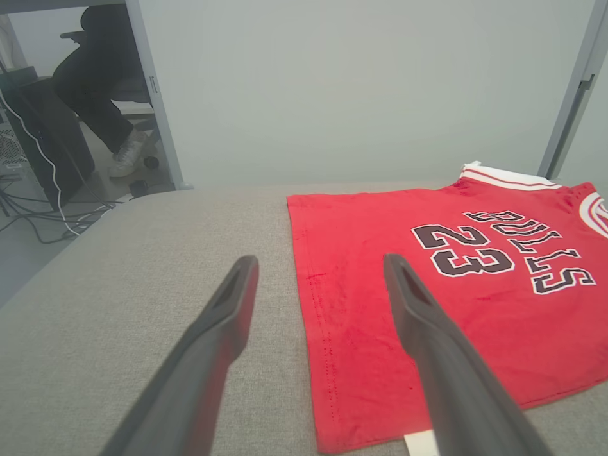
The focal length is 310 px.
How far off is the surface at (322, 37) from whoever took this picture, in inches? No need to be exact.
Roughly 27 inches
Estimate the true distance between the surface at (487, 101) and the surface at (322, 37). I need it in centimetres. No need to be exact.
Roughly 42 centimetres
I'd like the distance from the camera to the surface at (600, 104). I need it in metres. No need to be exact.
Roughly 0.71 metres
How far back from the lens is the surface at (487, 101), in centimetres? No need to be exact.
Roughly 73 centimetres
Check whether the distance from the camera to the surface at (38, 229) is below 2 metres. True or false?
True
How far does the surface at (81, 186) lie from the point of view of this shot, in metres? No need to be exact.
Roughly 1.49 metres
